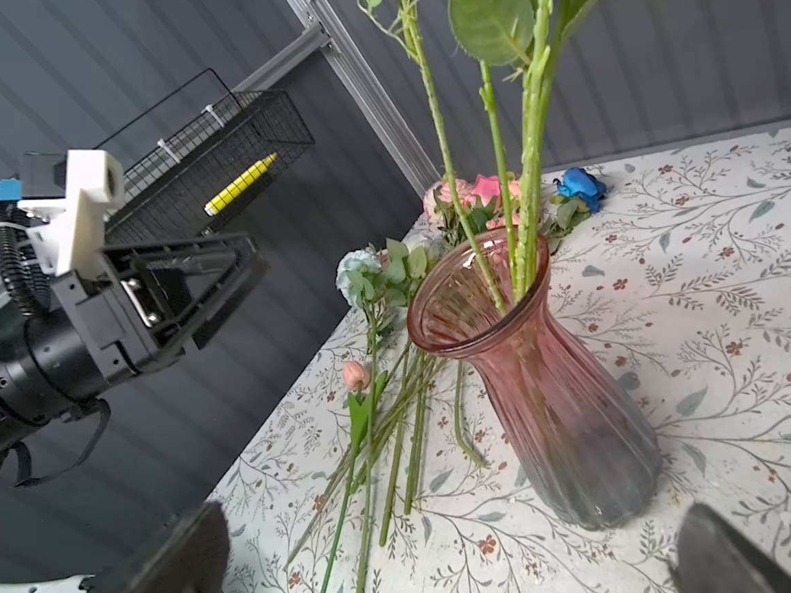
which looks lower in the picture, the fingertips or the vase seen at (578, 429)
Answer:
In the picture, the fingertips appear lower than the vase seen at (578, 429).
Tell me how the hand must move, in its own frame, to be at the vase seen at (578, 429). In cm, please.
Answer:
Move 8.6 cm to the right, 13.8 cm down and 16.2 cm forward.
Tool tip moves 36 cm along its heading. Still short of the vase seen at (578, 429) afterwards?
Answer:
No.
